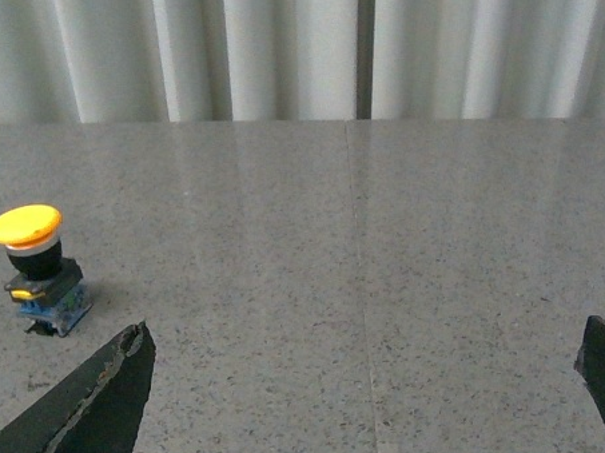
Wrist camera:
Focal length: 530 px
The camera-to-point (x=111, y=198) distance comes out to forty-nine centimetres.
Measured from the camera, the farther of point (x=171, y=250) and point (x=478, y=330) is point (x=171, y=250).
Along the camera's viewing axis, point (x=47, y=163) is fifty-six centimetres out.
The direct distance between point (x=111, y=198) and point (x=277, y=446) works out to thirty-one centimetres.
